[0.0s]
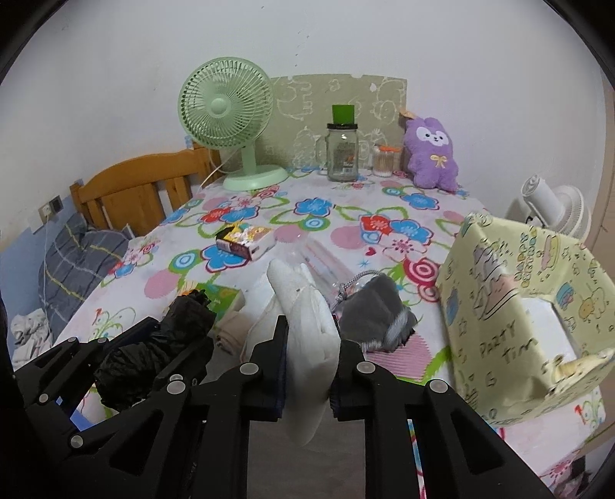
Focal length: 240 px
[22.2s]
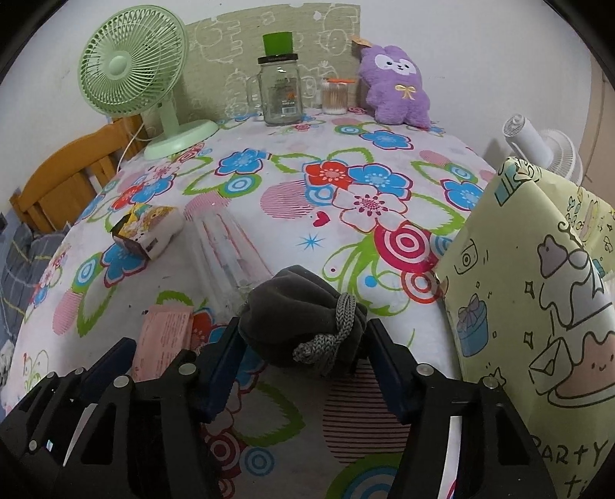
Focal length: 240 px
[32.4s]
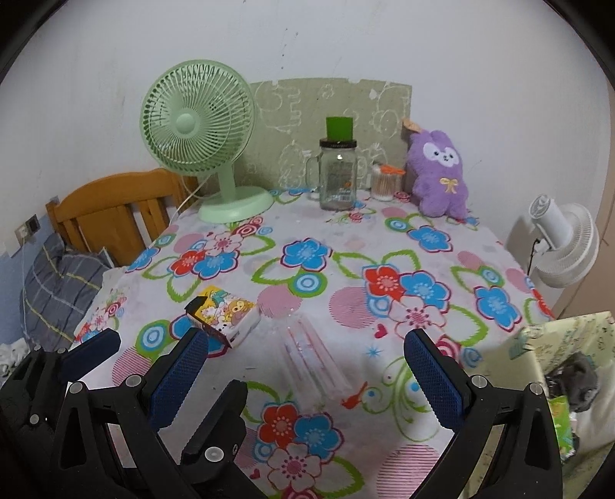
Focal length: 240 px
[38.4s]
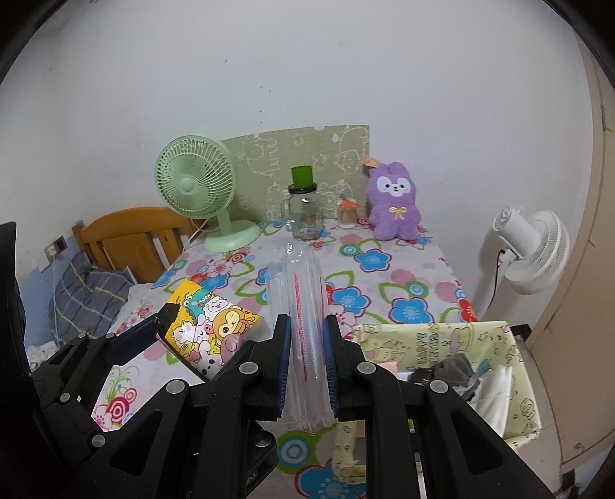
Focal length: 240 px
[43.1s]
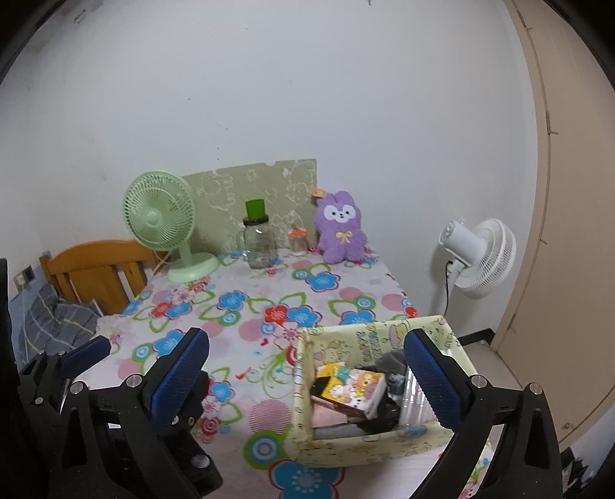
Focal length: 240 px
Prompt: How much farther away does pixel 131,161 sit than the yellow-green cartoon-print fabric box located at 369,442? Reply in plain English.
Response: Pixel 131,161 is more remote from the camera than the yellow-green cartoon-print fabric box located at 369,442 by 0.462 meters.

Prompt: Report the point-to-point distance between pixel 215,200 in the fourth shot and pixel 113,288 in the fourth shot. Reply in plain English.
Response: Between pixel 215,200 in the fourth shot and pixel 113,288 in the fourth shot, the distance is 0.739 meters.

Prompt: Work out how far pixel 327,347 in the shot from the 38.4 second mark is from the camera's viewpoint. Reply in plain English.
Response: The range from the camera to pixel 327,347 in the shot from the 38.4 second mark is 0.100 meters.

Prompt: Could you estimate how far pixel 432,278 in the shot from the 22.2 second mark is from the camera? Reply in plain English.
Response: The estimated depth of pixel 432,278 in the shot from the 22.2 second mark from the camera is 0.149 meters.

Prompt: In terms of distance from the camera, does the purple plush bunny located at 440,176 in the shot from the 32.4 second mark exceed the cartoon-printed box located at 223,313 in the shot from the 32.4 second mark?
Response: yes

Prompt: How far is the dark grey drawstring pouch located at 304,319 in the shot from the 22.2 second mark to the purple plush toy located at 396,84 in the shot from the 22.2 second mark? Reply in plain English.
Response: The actual distance between the dark grey drawstring pouch located at 304,319 in the shot from the 22.2 second mark and the purple plush toy located at 396,84 in the shot from the 22.2 second mark is close to 0.461 meters.

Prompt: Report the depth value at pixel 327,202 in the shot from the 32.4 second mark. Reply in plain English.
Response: The camera sees pixel 327,202 in the shot from the 32.4 second mark at a depth of 0.454 meters.

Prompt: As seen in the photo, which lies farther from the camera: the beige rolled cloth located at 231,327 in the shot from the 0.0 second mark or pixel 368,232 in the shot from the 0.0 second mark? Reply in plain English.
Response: Comparing pixel 368,232 in the shot from the 0.0 second mark and the beige rolled cloth located at 231,327 in the shot from the 0.0 second mark, the more distant object is pixel 368,232 in the shot from the 0.0 second mark.

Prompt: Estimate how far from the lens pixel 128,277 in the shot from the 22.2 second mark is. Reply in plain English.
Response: Measured from the camera, pixel 128,277 in the shot from the 22.2 second mark is 0.168 meters away.

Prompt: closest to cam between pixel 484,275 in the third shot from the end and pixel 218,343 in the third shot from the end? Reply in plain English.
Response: Of pixel 484,275 in the third shot from the end and pixel 218,343 in the third shot from the end, the camera is closer to pixel 218,343 in the third shot from the end.

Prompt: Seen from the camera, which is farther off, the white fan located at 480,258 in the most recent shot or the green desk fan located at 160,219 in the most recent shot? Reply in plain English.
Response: Between the white fan located at 480,258 in the most recent shot and the green desk fan located at 160,219 in the most recent shot, the one lying at greater depth is the white fan.

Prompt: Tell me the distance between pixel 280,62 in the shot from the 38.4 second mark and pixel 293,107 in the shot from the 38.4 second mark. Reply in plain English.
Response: The vector from pixel 280,62 in the shot from the 38.4 second mark to pixel 293,107 in the shot from the 38.4 second mark has a length of 0.146 meters.

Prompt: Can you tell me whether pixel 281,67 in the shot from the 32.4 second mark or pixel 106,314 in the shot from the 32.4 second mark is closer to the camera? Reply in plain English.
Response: Of pixel 281,67 in the shot from the 32.4 second mark and pixel 106,314 in the shot from the 32.4 second mark, the shallower in depth is pixel 106,314 in the shot from the 32.4 second mark.

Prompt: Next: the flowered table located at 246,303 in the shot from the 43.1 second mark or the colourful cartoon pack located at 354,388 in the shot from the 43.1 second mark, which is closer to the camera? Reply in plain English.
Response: Weighing the flowered table located at 246,303 in the shot from the 43.1 second mark against the colourful cartoon pack located at 354,388 in the shot from the 43.1 second mark for camera distance, the nearer is the colourful cartoon pack.

